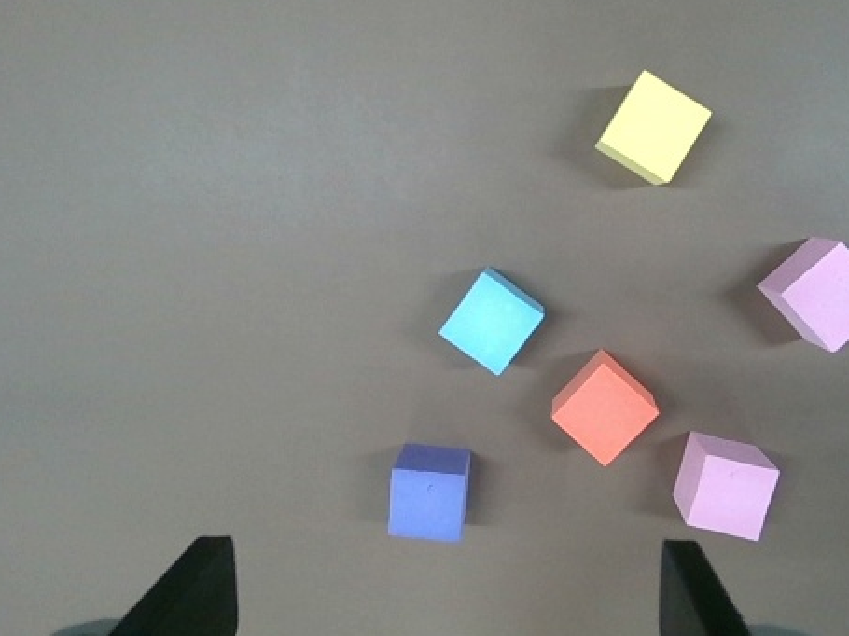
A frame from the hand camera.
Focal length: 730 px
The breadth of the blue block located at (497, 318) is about 59 mm.
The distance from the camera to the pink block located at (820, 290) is 549 mm.
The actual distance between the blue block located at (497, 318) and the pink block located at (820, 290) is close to 248 mm.
